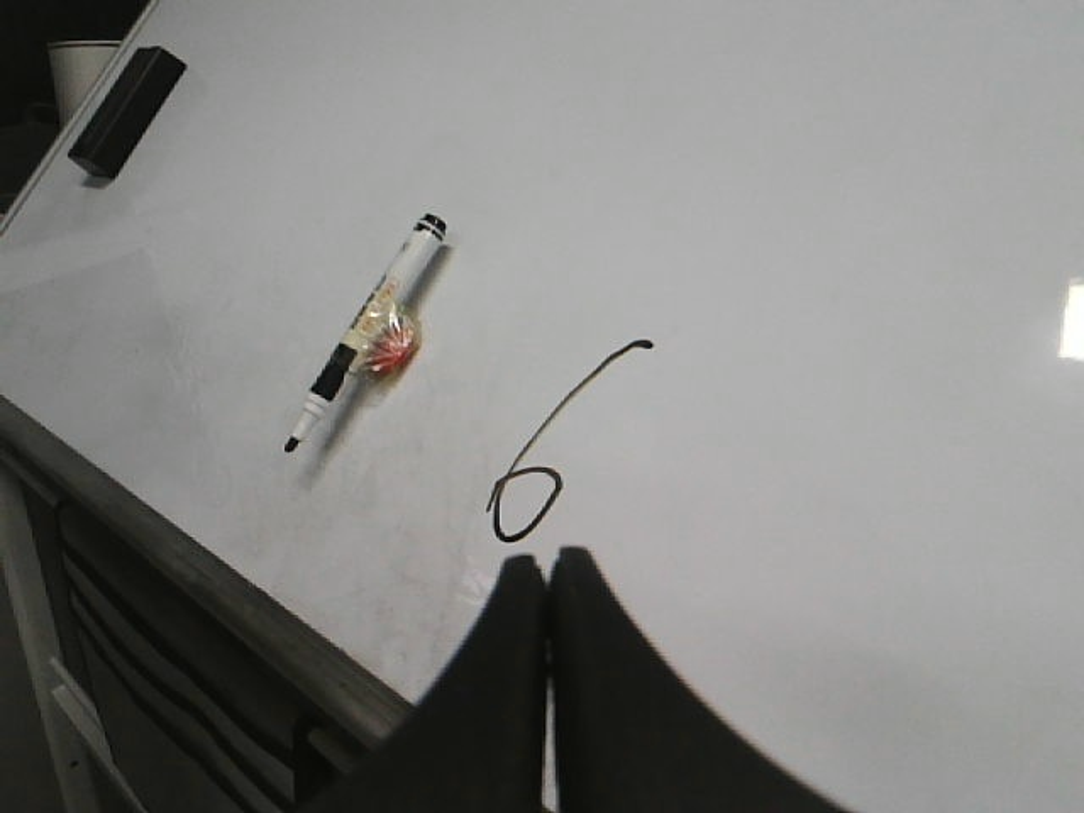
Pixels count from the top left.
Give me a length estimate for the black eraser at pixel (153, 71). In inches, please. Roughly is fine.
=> 5 inches
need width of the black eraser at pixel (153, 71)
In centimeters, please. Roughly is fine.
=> 5 centimeters
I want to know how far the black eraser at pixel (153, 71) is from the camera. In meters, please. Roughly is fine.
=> 0.73 meters
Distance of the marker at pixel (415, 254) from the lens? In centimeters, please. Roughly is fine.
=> 42 centimeters
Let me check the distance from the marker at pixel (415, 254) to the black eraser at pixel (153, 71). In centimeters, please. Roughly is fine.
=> 47 centimeters
